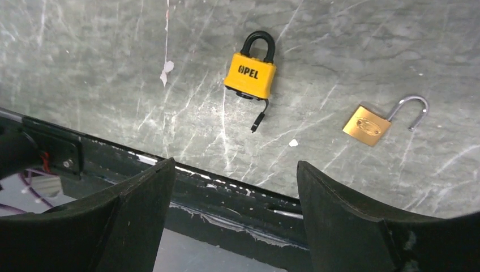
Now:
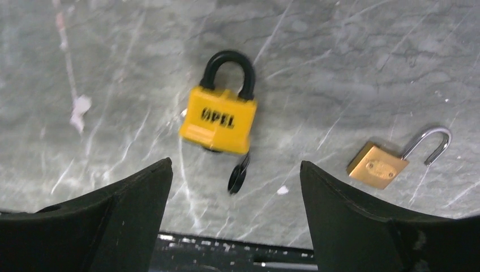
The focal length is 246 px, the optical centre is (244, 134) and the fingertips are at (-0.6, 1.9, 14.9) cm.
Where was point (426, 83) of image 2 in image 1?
[402, 59]
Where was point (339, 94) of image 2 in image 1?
[335, 66]
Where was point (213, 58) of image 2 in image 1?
[250, 35]
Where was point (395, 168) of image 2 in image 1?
[379, 126]
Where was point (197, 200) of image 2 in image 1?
[230, 146]
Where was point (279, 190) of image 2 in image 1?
[290, 143]
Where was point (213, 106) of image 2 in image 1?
[245, 64]
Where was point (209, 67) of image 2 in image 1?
[247, 41]
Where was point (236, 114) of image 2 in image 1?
[260, 69]
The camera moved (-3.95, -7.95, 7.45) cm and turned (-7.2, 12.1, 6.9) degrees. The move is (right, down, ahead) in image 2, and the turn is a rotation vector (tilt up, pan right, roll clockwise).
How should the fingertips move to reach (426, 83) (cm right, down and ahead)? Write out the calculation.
Same point in image 1: (402, 59)
Lens distortion: small
Without the rotation = (402, 59) rotated by (7.2, -12.1, -6.9) degrees = (331, 18)
Disparity in x = 331 - 426 = -95 px
Pixels from centre = 331 - 244 = 87 px
Depth = (focal length × move right - pixels from centre × move ahead) / disparity = (246 × (-3.95) - 87 × 7.45) / (-95) = (-971.7 - 648.15) / (-95) = -1619.85 / (-95) = 17.1 cm
Right of the camera ≈ 12.8 cm
Down from the camera ≈ -3.6 cm
From the fingertips = (right, down, depth) - fingertips = (12.8, -3.6, 17.1) - (-0.6, 1.9, 14.9) = (13.4, -5.5, 2.2) cm
Is that point where the fingertips would close? no
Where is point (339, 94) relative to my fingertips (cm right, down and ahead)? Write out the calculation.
Same point in image 1: (335, 66)
Lens distortion: small
Without the rotation = (335, 66) rotated by (7.2, -12.1, -6.9) degrees = (272, 28)
Disparity in x = 272 - 339 = -67 px
Pixels from centre = 272 - 244 = 28 px
Depth = (focal length × move right - pixels from centre × move ahead) / disparity = (246 × (-3.95) - 28 × 7.45) / (-67) = (-971.7 - 208.6) / (-67) = -1180.3 / (-67) = 17.6 cm
Right of the camera = (x - centre x) × depth / focal length = (339 - 244) × 17.6 / 246 = 6.8 cm
Down from the camera = (y - centre y) × depth / focal length = (94 - 134) × 17.6 / 246 = -2.9 cm
From the fingertips = (right, down, depth) - fingertips = (6.8, -2.9, 17.6) - (-0.6, 1.9, 14.9) = (7.4, -4.8, 2.7) cm
Is that point where the fingertips would close? no
